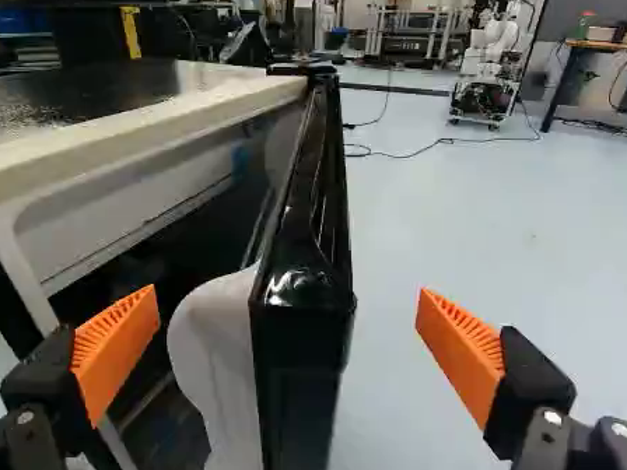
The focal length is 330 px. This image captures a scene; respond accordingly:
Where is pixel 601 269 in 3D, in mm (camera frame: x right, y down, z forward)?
(1200, 141, 1478)

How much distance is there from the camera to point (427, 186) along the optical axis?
2.070 meters

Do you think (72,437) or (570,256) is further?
(570,256)

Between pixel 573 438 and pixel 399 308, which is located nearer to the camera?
pixel 573 438

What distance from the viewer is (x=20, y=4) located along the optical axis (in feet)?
9.037

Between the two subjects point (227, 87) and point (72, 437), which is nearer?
point (72, 437)

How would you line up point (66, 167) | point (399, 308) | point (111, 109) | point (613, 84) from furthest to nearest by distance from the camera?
point (613, 84) → point (399, 308) → point (111, 109) → point (66, 167)

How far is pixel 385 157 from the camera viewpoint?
243.2 cm

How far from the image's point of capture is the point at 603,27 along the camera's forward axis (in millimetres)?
2758

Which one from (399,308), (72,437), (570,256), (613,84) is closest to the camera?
(72,437)

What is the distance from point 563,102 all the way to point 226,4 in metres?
4.939

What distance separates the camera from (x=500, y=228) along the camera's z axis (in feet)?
5.600

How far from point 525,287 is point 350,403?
892mm

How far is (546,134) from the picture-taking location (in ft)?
9.818

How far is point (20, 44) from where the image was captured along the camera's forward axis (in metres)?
3.473

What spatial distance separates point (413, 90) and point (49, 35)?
442.8 centimetres

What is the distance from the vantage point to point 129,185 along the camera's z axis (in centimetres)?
35.1

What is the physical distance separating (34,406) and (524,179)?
257.4 centimetres

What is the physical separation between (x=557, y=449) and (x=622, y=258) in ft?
6.351

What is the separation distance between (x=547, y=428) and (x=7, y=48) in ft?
17.526

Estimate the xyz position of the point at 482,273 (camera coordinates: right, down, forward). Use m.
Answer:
(0.681, 0.154, 1.417)

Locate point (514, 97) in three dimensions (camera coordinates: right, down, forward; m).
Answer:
(1.688, -1.166, 2.877)

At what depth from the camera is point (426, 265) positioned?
1432 millimetres
